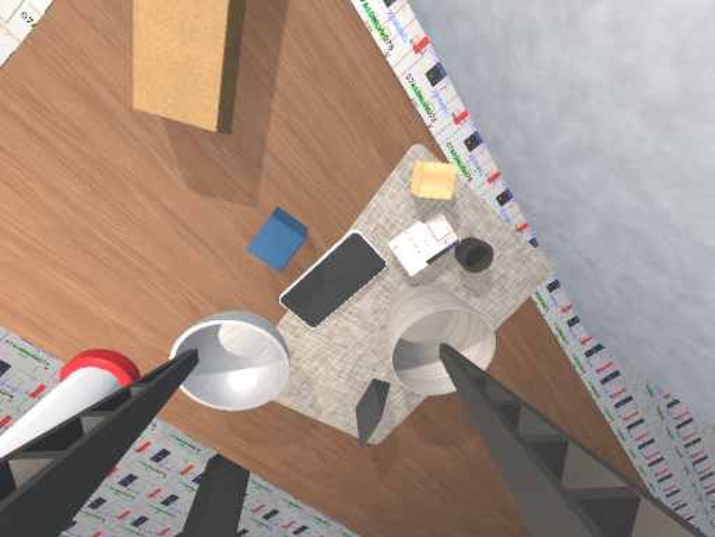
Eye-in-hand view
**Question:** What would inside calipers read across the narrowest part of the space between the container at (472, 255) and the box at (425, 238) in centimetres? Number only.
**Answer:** 0.6

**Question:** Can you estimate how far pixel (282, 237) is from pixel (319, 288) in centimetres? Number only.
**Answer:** 9.9

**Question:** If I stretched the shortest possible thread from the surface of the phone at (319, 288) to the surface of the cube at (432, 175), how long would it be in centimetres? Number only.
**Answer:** 7.9

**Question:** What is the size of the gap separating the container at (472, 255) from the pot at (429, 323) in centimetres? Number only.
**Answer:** 3.5

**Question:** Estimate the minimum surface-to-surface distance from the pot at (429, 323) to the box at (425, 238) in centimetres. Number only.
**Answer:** 1.9

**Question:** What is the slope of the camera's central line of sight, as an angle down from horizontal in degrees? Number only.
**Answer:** 66

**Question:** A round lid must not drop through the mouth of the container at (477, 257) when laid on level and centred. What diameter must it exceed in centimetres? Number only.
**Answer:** 3.3

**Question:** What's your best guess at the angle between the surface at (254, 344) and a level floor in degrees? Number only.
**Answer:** 0

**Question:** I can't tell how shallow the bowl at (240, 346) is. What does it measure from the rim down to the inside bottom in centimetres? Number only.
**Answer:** 6.4

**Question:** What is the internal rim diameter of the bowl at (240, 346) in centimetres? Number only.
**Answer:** 12.8

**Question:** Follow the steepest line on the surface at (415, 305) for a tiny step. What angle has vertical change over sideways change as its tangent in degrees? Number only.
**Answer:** 82

